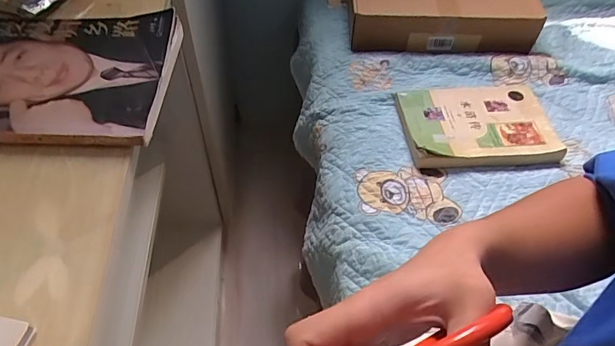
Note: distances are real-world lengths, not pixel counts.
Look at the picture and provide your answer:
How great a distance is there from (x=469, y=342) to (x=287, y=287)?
0.99 meters

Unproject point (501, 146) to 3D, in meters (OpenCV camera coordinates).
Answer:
(0.307, -0.042, 0.697)

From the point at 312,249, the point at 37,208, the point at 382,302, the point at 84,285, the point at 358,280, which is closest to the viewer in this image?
the point at 382,302

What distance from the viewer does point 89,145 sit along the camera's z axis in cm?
41.7

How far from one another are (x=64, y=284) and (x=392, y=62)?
68.3cm

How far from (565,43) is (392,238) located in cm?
60.8

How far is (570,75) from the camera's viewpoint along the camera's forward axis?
0.83 m

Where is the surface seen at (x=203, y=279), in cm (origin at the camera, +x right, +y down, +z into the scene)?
(-25.5, 26.2, 108.6)

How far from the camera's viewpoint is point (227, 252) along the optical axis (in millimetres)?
1103

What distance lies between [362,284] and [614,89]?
24.85 inches

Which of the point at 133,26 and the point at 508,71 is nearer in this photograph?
the point at 133,26

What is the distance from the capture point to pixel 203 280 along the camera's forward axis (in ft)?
3.56

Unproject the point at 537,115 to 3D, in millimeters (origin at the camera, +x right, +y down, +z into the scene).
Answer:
(399, -101, 767)

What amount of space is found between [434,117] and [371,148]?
0.12m

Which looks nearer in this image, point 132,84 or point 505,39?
point 132,84

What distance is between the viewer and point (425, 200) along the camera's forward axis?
2.145ft

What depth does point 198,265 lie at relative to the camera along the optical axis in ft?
3.52

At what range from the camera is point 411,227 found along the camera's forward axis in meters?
0.63

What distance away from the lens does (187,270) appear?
106.3 centimetres

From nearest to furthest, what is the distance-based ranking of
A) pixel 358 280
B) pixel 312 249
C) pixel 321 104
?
1. pixel 358 280
2. pixel 312 249
3. pixel 321 104

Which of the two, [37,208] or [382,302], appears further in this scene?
[37,208]

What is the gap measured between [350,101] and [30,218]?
53.8 cm

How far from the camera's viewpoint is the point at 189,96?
2.548ft
